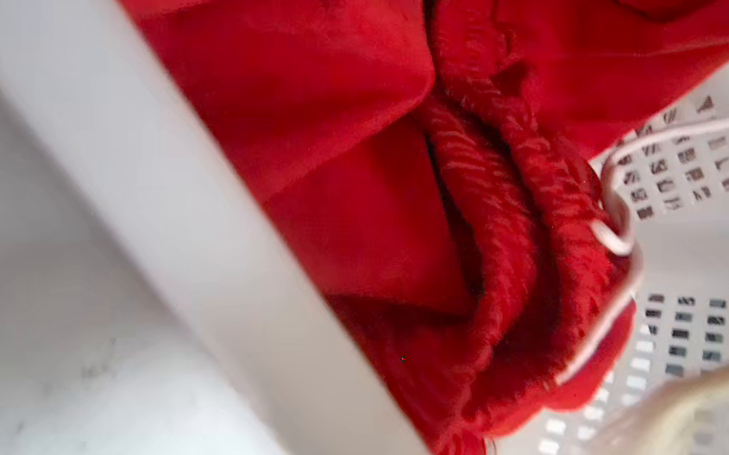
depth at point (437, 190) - 15.4cm.
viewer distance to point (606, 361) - 18.4cm.
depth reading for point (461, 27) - 19.9cm.
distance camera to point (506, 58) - 21.9cm.
